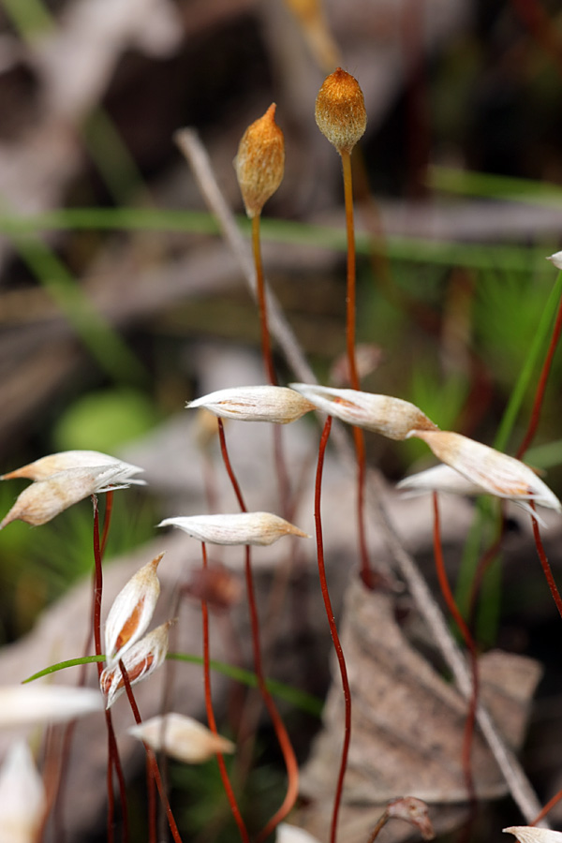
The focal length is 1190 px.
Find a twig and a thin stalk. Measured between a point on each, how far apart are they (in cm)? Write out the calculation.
Twig: pixel (372, 484), depth ≈ 7.5 cm
Thin stalk: pixel (352, 363), depth ≈ 6.5 cm
Gap in the image plane ≈ 0.7 cm
Depth gap = 7.5 − 6.5 = 1.0 cm
Straight-line distance = √(gap in the image plane² + depth gap²) = √(0.7² + 1.0²) = 1.2 cm
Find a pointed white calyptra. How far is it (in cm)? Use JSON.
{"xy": [235, 527], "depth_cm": 5.8}
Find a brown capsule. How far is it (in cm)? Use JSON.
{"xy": [260, 162], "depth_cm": 6.2}
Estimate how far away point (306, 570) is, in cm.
8.3
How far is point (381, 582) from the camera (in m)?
0.074
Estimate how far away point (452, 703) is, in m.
0.072
